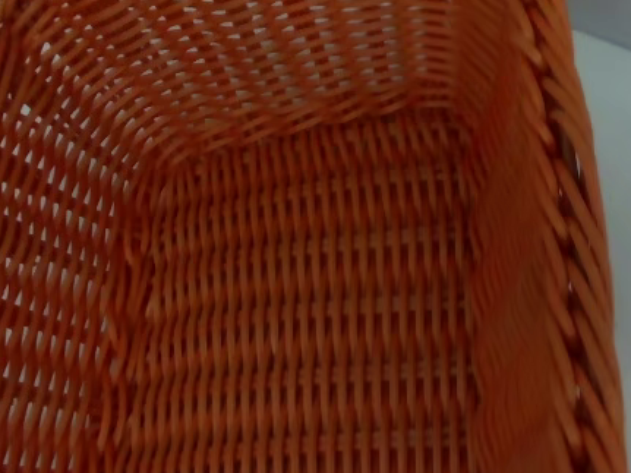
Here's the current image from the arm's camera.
1. In this picture, how far from the camera is the spot at (x=147, y=281)? Spell it out.
Thirty-four centimetres
2. How far off is the spot at (x=110, y=406) from the spot at (x=155, y=341)? Spell it out.
Three centimetres
3. What is the distance between the spot at (x=595, y=18) and the spot at (x=457, y=418), measured point to point? Spell it out.
Sixteen centimetres
4. I'm trying to tell which is farther from the camera, the spot at (x=595, y=18) or the spot at (x=457, y=418).
The spot at (x=595, y=18)
